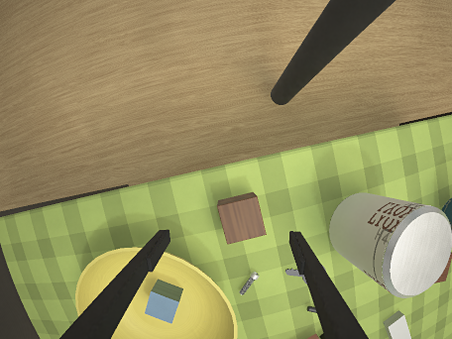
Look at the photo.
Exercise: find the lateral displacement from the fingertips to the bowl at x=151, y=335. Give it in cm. 10.2 left
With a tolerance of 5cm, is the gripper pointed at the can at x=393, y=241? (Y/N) N
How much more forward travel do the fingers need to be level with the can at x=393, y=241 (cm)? 1.6
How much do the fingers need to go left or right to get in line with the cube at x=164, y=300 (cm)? 7.0 left
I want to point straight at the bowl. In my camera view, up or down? down
